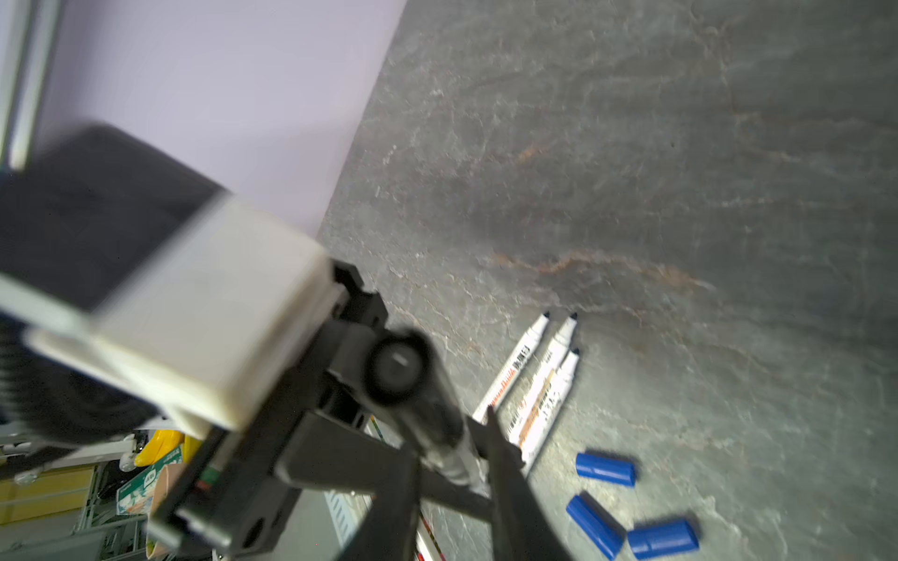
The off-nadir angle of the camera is 46 deg.
